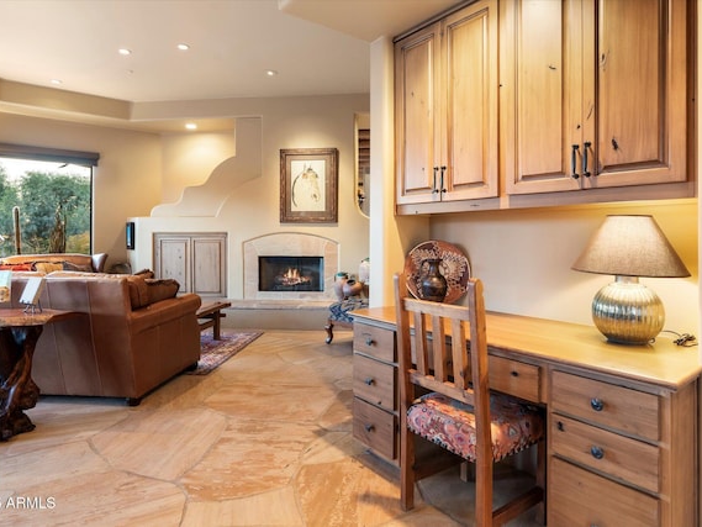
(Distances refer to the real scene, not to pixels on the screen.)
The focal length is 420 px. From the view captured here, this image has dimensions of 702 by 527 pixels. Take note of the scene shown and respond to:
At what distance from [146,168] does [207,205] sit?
5.75ft

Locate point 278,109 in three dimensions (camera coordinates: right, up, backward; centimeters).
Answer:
(-105, 223, -608)

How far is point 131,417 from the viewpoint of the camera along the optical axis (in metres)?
2.85

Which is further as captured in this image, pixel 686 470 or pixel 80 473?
pixel 80 473

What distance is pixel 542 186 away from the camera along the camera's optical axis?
1739mm

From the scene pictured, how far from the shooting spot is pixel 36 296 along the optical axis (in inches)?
102

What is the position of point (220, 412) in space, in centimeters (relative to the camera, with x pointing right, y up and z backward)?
(-90, -103, -292)

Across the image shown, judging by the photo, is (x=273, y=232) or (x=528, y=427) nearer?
(x=528, y=427)

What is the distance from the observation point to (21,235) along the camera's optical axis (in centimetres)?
633

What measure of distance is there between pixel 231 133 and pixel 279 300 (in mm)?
3112

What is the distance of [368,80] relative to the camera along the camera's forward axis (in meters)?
5.39

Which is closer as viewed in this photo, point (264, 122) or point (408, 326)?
point (408, 326)

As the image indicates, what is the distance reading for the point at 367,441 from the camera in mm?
2155

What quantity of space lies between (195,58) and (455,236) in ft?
12.8

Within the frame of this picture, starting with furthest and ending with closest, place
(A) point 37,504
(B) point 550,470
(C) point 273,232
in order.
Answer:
(C) point 273,232 > (A) point 37,504 > (B) point 550,470

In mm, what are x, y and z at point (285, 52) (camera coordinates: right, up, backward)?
(-712, 2307, -4598)

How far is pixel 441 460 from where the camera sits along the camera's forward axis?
195 centimetres

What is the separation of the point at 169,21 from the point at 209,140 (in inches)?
131

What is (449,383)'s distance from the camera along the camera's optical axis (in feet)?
5.08

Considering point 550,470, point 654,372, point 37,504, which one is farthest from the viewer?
point 37,504

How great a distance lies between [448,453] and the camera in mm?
2063

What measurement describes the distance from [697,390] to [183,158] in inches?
294

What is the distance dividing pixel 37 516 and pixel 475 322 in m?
2.00
